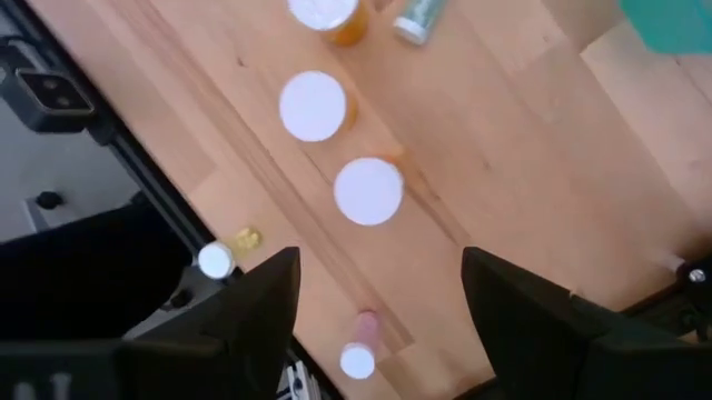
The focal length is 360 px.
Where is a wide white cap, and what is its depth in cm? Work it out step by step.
Pixel: (313, 99)
Opposite edges: (313, 71), (313, 141)
Apparent size = 141 − 71 = 70 px
Actual size ≈ 4.5 cm
Distance = focal length × actual size / apparent size = 360 × 4.5 / 70 = 23.1 cm
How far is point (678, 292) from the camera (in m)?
0.268
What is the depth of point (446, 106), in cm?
28.3
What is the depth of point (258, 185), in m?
0.323
